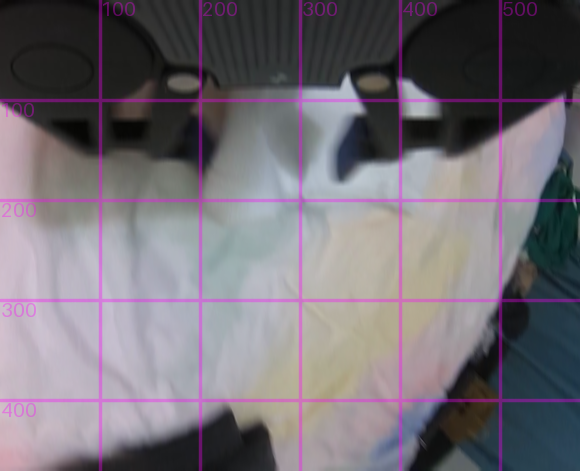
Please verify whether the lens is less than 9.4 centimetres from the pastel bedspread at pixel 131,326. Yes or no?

No

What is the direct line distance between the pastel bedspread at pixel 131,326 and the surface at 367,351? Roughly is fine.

About 28 centimetres

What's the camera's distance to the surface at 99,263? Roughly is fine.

About 17 centimetres

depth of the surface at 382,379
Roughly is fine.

About 42 centimetres

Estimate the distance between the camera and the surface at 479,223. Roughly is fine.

About 38 centimetres

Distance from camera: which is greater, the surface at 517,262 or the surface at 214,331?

The surface at 517,262

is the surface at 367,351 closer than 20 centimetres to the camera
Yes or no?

No

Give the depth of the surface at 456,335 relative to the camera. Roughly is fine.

About 49 centimetres

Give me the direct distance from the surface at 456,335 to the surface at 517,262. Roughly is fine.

About 85 centimetres

